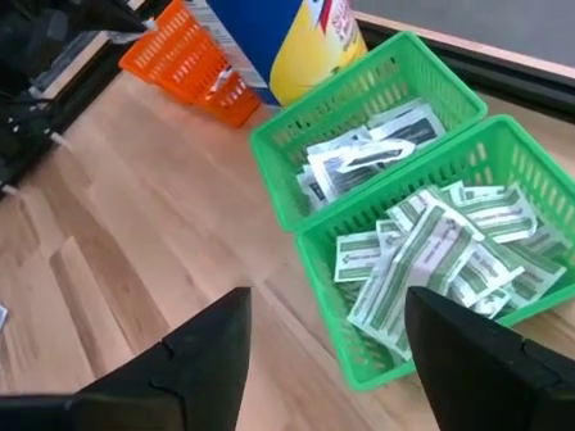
From this vantage point, how far off is the green-and-white strip at column 357, row 245 (millimetres)?
Answer:
273mm
Depth of the green bin at column 494, row 154 from the viewer (millimetres)?
Answer:
264mm
Does the green-and-white strip at column 357, row 245 surpass 55mm in width? Reply YES or NO.
Answer:
NO
